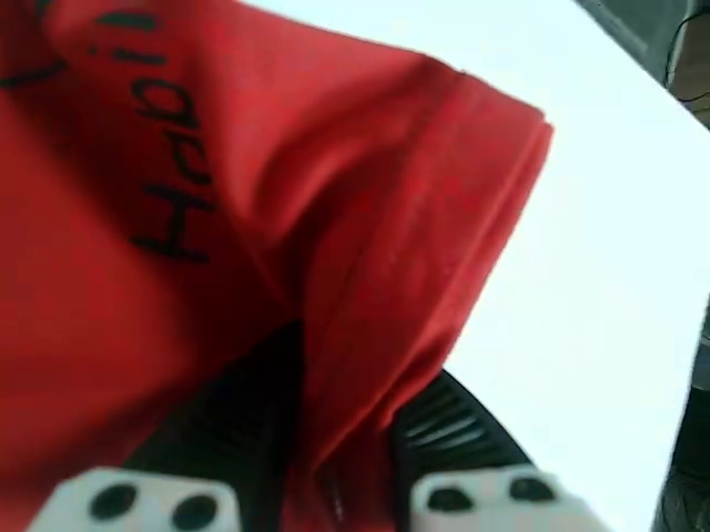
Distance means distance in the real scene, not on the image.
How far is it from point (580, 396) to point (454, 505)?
0.263 meters

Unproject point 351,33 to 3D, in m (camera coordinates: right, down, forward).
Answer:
(-0.007, -0.108, 0.232)

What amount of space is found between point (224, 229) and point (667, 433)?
1.134ft

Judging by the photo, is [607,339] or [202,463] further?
[607,339]

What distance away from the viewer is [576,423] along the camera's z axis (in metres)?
0.306

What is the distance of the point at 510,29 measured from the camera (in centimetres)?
27.5

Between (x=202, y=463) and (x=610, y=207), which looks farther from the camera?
(x=610, y=207)

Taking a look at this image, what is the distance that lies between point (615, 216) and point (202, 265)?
27.0cm

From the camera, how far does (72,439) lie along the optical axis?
132mm

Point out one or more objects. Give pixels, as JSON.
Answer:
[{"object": "red shirt", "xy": [277, 222]}]

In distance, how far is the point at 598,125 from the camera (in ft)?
1.010

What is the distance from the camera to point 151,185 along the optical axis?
13.6 centimetres

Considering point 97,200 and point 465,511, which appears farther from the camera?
point 97,200

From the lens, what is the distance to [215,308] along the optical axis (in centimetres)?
14.3

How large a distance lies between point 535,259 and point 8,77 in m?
0.251

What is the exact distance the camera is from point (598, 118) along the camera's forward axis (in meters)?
0.308

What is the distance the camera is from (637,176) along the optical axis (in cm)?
32.5

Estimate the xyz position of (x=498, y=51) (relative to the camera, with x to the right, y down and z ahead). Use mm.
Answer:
(71, -117, 272)
